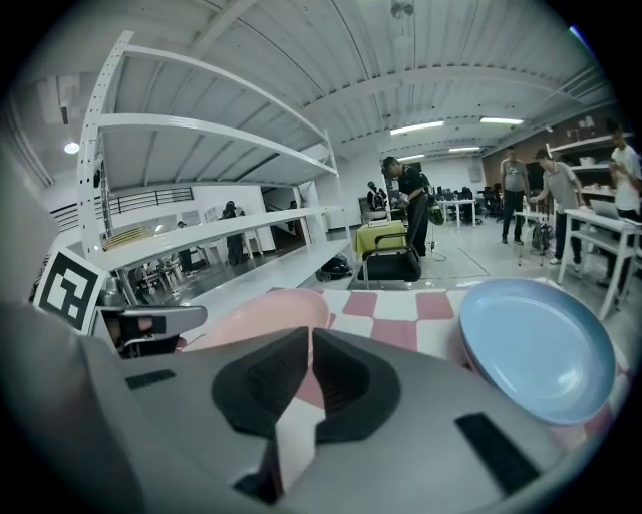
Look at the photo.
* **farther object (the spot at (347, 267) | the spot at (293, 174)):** spot at (347, 267)
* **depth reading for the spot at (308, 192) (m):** 1.93
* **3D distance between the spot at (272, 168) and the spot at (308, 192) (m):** 0.89
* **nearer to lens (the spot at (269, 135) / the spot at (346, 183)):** spot at (269, 135)
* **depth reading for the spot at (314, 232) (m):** 2.13
